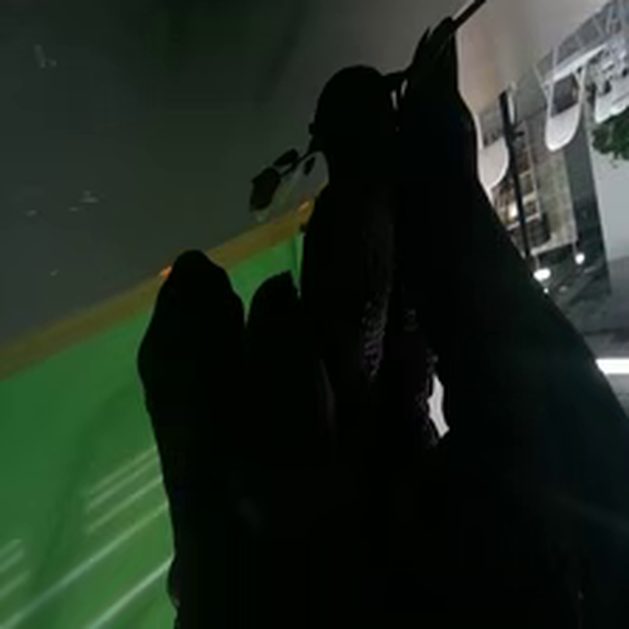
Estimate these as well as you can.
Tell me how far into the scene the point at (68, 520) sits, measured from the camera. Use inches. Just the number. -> 15.3
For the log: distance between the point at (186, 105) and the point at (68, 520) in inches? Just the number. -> 16.1
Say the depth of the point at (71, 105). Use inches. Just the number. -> 4.1
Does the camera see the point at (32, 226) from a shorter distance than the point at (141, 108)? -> No
